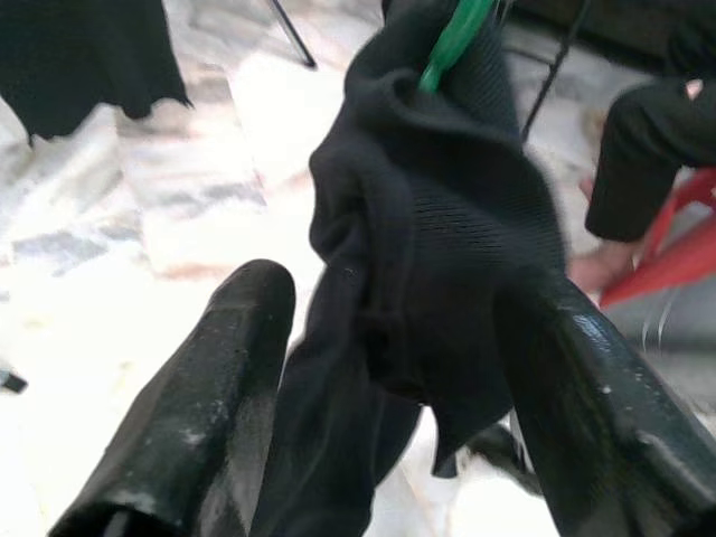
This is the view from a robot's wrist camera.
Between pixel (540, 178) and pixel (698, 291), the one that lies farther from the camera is pixel (698, 291).
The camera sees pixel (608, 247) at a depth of 90.0 centimetres.
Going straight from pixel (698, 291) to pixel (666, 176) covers 45.6 centimetres.
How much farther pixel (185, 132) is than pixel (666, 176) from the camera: 40.2 centimetres.
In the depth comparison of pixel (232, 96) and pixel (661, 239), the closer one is pixel (661, 239).
